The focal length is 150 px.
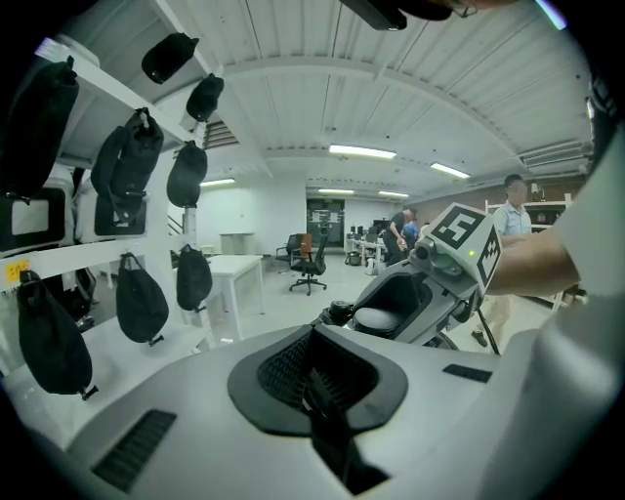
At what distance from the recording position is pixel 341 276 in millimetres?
3372

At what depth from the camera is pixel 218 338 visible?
1342 mm

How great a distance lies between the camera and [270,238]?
4.07 meters

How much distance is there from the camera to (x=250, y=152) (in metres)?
2.48

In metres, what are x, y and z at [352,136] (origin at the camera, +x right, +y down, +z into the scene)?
(0.771, -2.174, 2.284)

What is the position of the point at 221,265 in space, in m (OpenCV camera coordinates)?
(-0.790, 0.112, 1.188)

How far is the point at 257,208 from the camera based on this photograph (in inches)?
155.16

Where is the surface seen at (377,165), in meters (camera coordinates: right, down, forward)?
(1.718, -2.247, 3.296)

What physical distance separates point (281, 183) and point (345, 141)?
214.5 centimetres

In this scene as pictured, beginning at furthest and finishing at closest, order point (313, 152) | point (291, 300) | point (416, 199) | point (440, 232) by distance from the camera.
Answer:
point (416, 199) → point (313, 152) → point (291, 300) → point (440, 232)

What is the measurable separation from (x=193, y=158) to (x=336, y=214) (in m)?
4.57

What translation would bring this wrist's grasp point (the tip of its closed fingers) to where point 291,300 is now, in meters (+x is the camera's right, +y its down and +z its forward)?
(-0.309, 0.699, 2.137)

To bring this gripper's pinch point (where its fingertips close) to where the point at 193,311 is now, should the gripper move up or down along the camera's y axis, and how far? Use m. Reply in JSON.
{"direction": "down", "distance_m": 0.198}

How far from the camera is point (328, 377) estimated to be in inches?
3.13

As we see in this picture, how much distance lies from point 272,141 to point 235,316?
10.288 ft

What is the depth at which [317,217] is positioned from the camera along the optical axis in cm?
462.5

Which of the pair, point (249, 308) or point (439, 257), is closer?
point (439, 257)

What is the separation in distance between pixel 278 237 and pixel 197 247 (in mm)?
3636

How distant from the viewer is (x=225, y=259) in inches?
57.28

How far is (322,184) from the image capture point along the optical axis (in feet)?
14.66

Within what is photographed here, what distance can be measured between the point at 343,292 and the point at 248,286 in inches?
62.55

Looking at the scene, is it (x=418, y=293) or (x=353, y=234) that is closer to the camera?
(x=418, y=293)

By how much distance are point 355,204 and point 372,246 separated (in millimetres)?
1657

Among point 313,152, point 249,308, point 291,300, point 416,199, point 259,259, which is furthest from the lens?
point 416,199

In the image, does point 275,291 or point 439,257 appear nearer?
point 439,257

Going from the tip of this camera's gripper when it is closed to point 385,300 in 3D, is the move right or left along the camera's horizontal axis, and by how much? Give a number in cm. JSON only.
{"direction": "right", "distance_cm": 10.2}

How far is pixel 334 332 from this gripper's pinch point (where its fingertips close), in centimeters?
2.0
